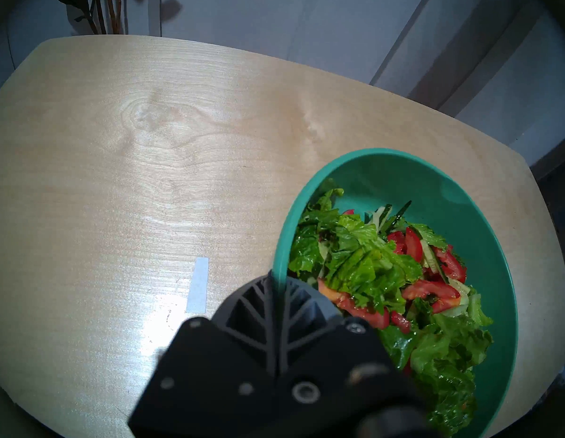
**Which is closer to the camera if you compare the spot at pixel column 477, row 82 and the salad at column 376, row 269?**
salad at column 376, row 269

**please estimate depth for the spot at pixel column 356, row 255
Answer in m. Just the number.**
0.142

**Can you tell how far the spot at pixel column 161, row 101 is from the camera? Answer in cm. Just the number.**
24.8

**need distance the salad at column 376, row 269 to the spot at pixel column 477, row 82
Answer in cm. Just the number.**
199.7

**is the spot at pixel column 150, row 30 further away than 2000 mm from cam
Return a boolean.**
False

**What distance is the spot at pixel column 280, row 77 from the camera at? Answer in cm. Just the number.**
32.9

